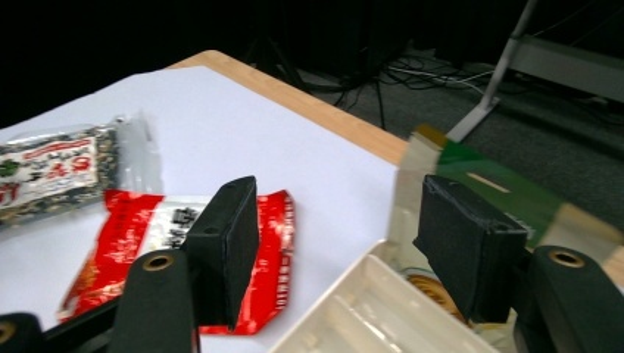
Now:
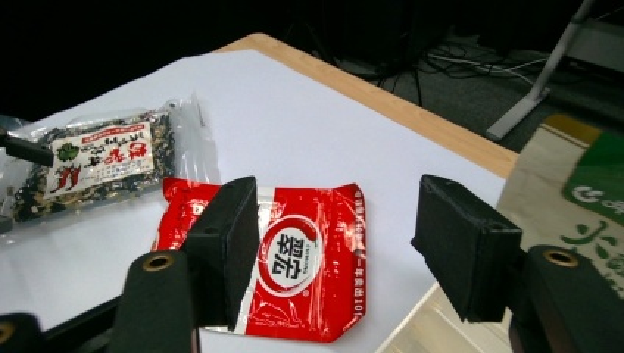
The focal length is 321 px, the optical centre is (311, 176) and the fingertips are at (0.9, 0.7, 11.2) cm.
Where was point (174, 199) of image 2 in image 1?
[115, 209]
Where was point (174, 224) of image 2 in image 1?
[112, 233]
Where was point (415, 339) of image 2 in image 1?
[328, 326]
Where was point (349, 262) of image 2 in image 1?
[276, 261]
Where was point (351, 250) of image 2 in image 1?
[279, 250]
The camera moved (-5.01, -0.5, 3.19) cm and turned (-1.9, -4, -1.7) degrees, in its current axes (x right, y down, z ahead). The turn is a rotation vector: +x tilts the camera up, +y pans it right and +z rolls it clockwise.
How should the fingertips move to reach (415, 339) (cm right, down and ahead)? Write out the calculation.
Match in image 1: (328, 326)
Lens distortion: small
Corrected for the turn = (328, 326) rotated by (1.9, 4, 1.7) degrees = (346, 315)
Parallax in x = 346 - 415 = -69 px
Pixels from centre = 346 - 311 = 35 px
Depth = (focal length * move right - pixels from centre * move ahead) / parallax = (321 * (-5.01) - 35 * 3.19) / (-69) = (-1608.21 - 111.65) / (-69) = -1719.86 / (-69) = 24.9 cm
Right of the camera = (x - centre x) * depth / focal length = (415 - 311) * 24.9 / 321 = 8.1 cm
Down from the camera = (y - centre y) * depth / focal length = (339 - 176) * 24.9 / 321 = 12.6 cm
Offset = (right, down, depth) - fingertips = (8.1, 12.6, 24.9) - (0.9, 0.7, 11.2) = (7.2, 11.9, 13.7) cm
Would closing now pinch that exact spot? no
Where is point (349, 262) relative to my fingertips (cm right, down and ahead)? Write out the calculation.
Match in image 1: (276, 261)
Lens distortion: small
Corrected for the turn = (276, 261) rotated by (1.9, 4, 1.7) degrees = (296, 249)
Parallax in x = 296 - 349 = -53 px
Pixels from centre = 296 - 311 = -15 px
Depth = (focal length * move right - pixels from centre * move ahead) / parallax = (321 * (-5.01) - (-15) * 3.19) / (-53) = (-1608.21 - (-47.85)) / (-53) = -1560.36 / (-53) = 29.4 cm
Right of the camera = (x - centre x) * depth / focal length = (349 - 311) * 29.4 / 321 = 3.5 cm
Down from the camera = (y - centre y) * depth / focal length = (262 - 176) * 29.4 / 321 = 7.9 cm
Offset = (right, down, depth) - fingertips = (3.5, 7.9, 29.4) - (0.9, 0.7, 11.2) = (2.6, 7.2, 18.2) cm
Would closing now pinch that exact spot? no
